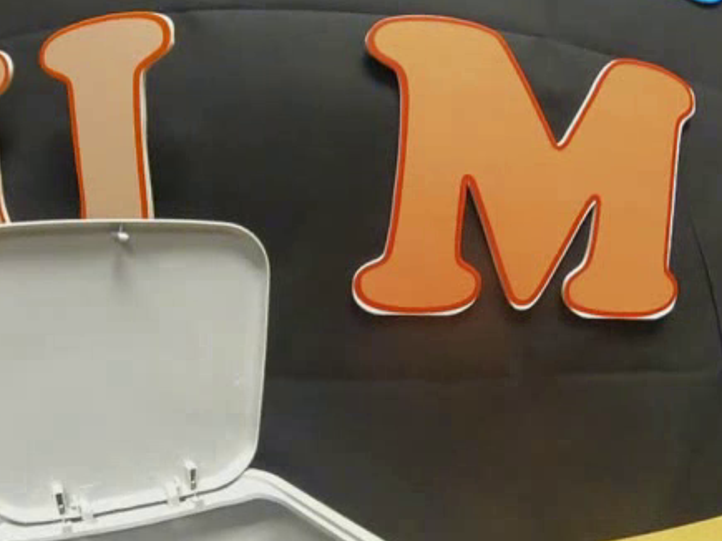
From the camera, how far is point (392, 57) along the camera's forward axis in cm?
45.1

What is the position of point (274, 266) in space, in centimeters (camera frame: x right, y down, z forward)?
(-7.7, -0.5, 46.9)

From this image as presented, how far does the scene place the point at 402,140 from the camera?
461 mm

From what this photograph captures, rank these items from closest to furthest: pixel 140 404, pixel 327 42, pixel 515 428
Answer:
pixel 140 404
pixel 327 42
pixel 515 428

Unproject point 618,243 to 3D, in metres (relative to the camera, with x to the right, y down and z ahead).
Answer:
(0.263, -0.038, 0.499)

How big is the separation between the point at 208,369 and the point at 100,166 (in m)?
0.238

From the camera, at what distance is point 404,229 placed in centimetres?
47.2

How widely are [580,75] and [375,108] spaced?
0.213 meters

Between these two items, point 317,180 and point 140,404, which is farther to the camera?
point 317,180

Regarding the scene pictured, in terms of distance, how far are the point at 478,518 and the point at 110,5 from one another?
2.451ft

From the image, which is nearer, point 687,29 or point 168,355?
point 168,355

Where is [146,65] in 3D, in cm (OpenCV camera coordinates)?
(-17.5, -20.3, 39.4)

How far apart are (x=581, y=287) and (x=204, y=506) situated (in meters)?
0.412

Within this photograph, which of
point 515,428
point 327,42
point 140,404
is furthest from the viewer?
point 515,428

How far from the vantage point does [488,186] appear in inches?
18.68

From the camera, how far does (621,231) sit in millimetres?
498

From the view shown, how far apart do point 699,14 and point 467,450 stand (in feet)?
2.197

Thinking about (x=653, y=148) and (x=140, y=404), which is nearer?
(x=140, y=404)

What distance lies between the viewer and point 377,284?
1.566ft

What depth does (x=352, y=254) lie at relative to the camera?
18.65 inches

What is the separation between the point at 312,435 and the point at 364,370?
0.310 ft

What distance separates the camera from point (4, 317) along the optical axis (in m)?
0.238

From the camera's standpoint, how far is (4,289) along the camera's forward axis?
23.6cm
